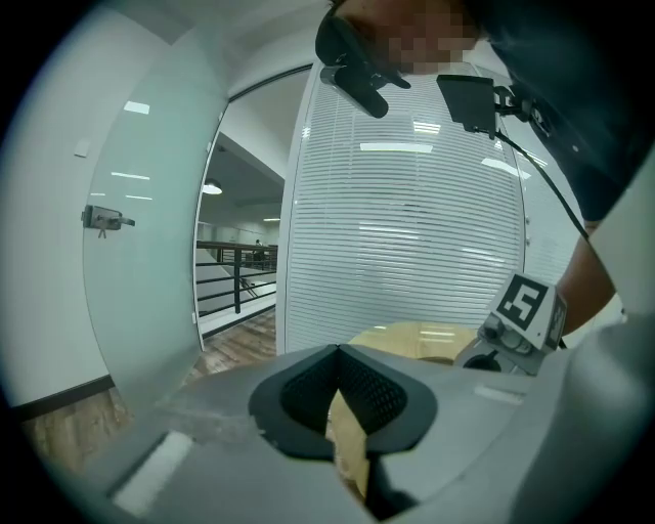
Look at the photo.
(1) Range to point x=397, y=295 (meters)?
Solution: 0.585
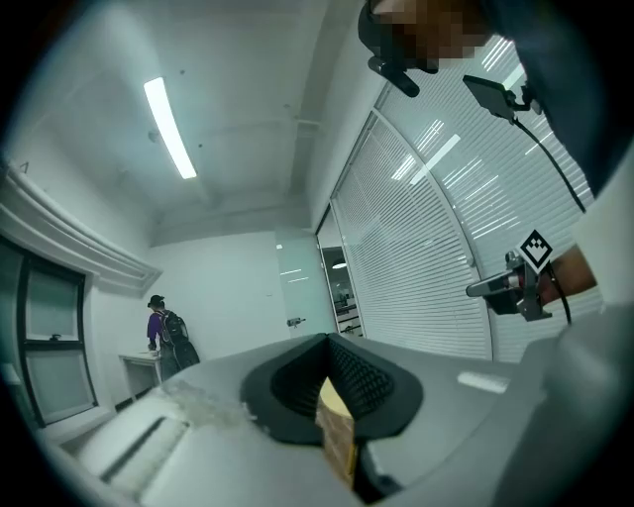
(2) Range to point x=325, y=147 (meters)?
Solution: 1.567
